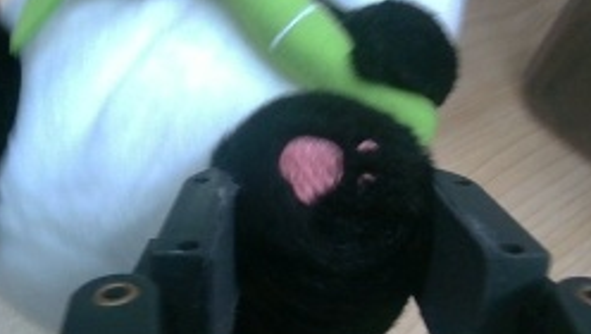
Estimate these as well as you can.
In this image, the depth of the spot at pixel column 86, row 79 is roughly 131 mm.
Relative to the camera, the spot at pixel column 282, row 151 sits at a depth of 95 mm.
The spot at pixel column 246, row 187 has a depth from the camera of 94 mm.
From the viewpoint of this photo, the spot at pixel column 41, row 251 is 131 mm away.
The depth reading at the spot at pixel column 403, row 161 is 96 mm.
